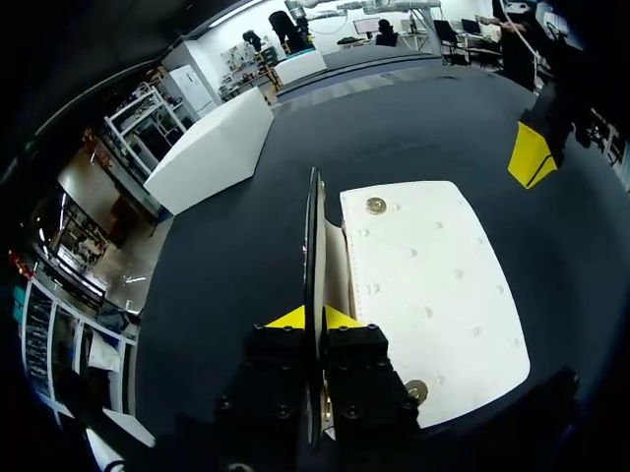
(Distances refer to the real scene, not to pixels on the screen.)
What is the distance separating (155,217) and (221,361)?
3869 mm

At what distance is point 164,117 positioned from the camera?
2627mm

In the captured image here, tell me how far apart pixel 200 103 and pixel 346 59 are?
392.1 cm

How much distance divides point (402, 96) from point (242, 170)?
47.2 cm

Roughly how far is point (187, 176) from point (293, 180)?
0.936 ft

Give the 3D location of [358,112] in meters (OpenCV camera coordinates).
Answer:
(0.114, -0.314, 0.464)

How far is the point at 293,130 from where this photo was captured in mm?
527

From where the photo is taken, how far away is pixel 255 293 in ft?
0.869

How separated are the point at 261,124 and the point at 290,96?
0.569 metres

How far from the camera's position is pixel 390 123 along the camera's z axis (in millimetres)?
383

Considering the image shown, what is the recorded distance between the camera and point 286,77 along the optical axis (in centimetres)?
110.8

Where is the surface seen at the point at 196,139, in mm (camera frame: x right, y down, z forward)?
(-259, -209, 369)

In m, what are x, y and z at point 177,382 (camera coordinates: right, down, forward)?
(-0.221, 0.239, 0.216)

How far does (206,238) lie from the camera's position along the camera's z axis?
387mm

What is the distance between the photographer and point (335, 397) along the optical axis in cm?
5.4

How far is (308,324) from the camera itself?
0.321 feet

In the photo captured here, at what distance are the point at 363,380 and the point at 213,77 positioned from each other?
593.6cm

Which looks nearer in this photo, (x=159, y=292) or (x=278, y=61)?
(x=159, y=292)

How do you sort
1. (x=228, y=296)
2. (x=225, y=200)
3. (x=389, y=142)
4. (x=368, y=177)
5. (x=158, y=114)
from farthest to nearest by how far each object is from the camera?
(x=158, y=114), (x=225, y=200), (x=389, y=142), (x=368, y=177), (x=228, y=296)

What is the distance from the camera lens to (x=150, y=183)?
17.00 inches

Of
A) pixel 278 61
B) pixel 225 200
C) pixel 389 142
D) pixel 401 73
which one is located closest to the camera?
pixel 389 142

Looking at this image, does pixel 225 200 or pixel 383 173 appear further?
pixel 225 200
